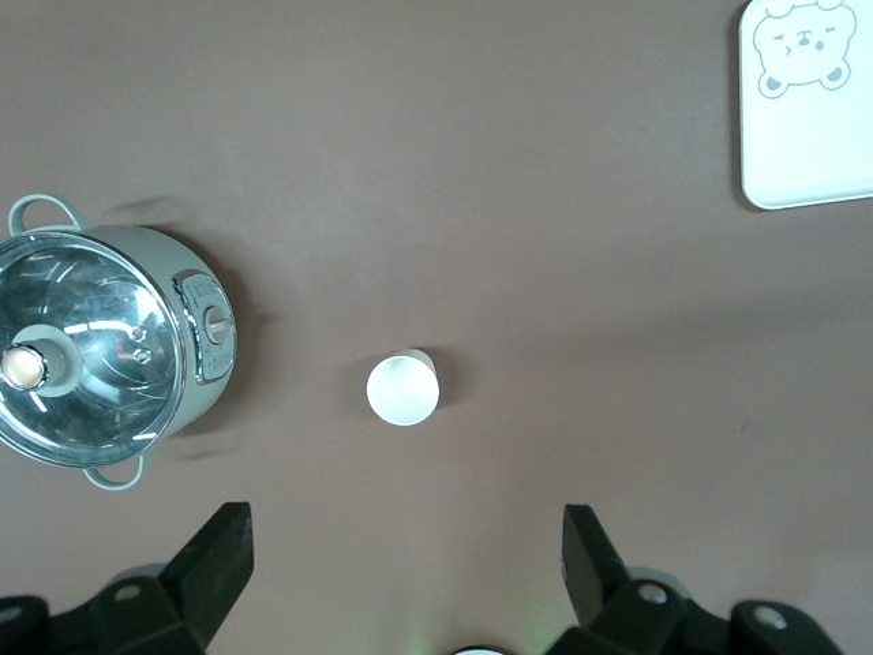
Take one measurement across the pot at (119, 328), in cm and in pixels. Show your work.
Real size: about 25.8 cm
Opposite edges: (60, 464), (142, 228)
Size in the image = sqrt((142 - 60)^2 + (464 - 228)^2) = 250 px
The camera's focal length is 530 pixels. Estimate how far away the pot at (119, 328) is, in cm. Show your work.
Depth = focal length * real size / size in the image = 530 * 25.8 / 250 = 54.7 cm
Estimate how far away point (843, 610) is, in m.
0.67
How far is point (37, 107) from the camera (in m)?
0.61
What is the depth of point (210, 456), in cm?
67.7
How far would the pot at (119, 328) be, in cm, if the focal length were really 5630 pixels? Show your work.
Depth = focal length * real size / size in the image = 5630 * 25.8 / 250 = 581.0 cm
